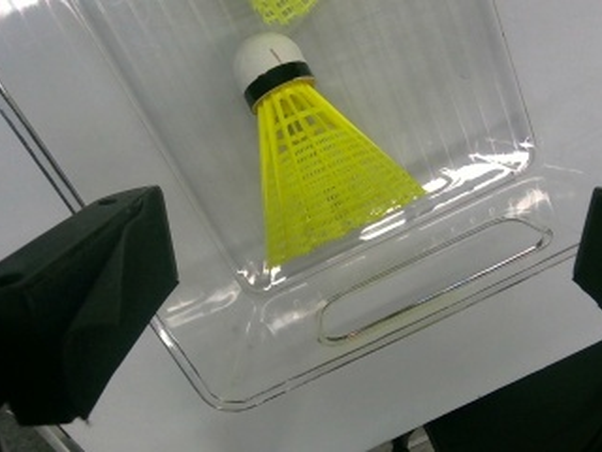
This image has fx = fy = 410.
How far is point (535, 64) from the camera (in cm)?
18.2
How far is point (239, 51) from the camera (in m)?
0.144
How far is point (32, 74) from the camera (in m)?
0.157
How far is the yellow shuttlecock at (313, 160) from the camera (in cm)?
14.2
